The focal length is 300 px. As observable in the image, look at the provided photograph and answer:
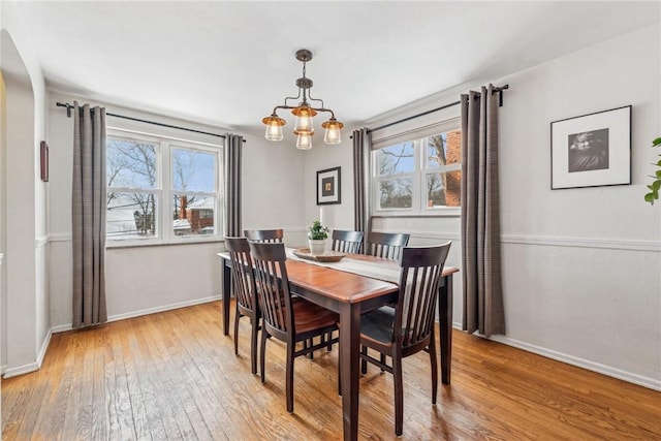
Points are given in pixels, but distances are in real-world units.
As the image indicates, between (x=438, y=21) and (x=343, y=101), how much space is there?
54.6 inches

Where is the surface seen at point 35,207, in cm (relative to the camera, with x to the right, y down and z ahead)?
(-217, -10, 217)

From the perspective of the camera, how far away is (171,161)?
3625 mm

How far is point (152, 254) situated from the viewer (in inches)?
135

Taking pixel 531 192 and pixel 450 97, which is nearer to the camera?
pixel 531 192

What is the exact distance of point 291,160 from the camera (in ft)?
15.6

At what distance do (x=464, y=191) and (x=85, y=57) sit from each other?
3.26 m

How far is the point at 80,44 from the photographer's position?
2.06m

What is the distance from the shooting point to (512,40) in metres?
2.03

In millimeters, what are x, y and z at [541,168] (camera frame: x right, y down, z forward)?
(1703, -416, 2383)

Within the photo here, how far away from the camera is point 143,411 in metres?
1.73

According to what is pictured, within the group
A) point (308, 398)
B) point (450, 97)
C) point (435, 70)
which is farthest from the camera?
point (450, 97)

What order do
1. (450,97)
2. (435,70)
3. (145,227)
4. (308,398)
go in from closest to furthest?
(308,398) → (435,70) → (450,97) → (145,227)

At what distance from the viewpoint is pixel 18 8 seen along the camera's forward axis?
1.70 m

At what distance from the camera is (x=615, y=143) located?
2.03 m

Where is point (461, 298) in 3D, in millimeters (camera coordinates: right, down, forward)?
(1297, 779, 2934)

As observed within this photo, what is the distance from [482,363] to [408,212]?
1668 mm

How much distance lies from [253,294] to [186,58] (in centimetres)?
184

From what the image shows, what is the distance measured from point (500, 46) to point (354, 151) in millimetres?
1945

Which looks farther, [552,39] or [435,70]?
[435,70]

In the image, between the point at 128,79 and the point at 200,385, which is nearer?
the point at 200,385

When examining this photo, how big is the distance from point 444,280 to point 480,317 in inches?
41.3

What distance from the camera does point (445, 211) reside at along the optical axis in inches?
121
